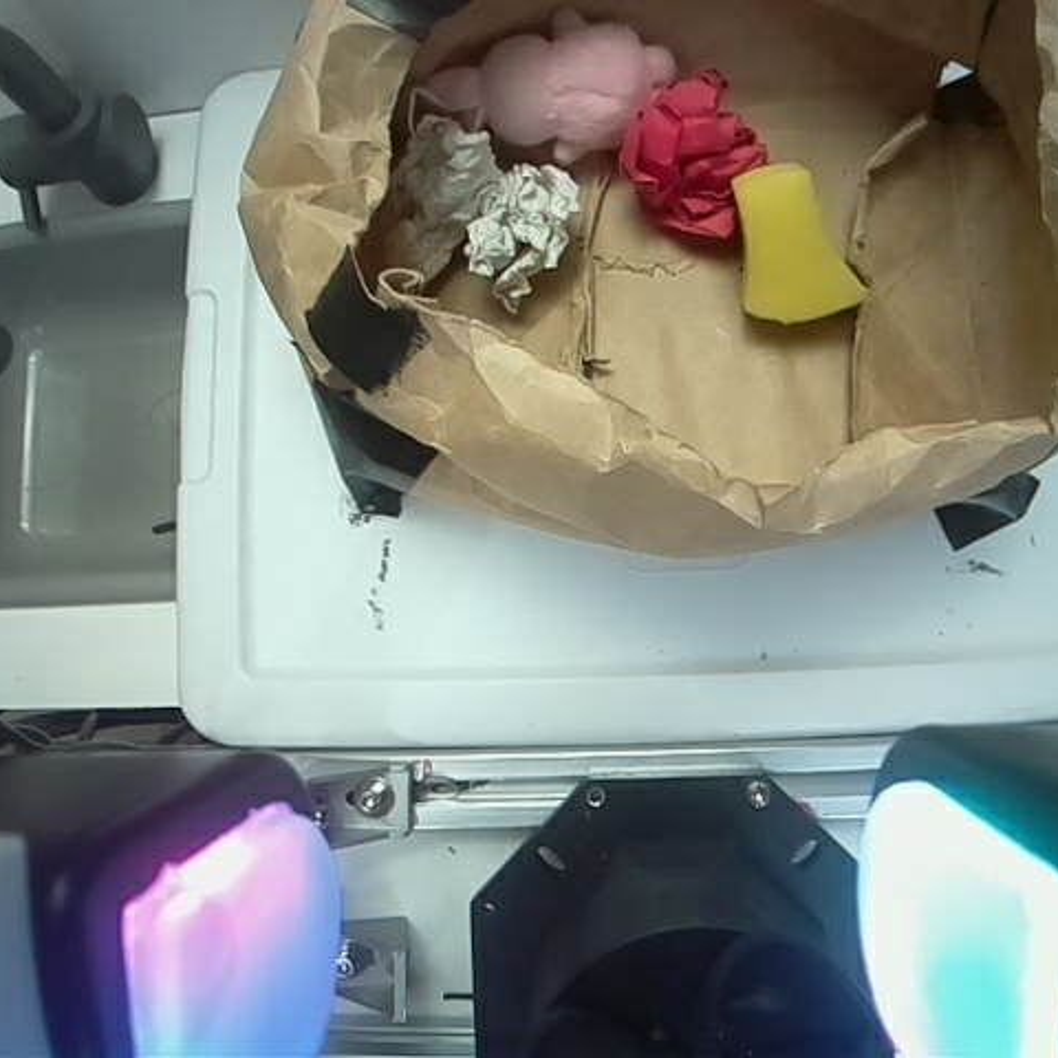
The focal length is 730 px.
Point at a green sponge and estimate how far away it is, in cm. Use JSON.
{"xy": [796, 245], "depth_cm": 25.8}
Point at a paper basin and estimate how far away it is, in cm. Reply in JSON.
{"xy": [633, 474], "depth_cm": 17.2}
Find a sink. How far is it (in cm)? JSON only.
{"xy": [40, 417], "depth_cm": 39.5}
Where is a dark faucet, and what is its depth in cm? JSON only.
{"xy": [27, 144], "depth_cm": 29.5}
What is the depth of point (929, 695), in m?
0.284
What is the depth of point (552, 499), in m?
0.186
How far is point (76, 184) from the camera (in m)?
0.339
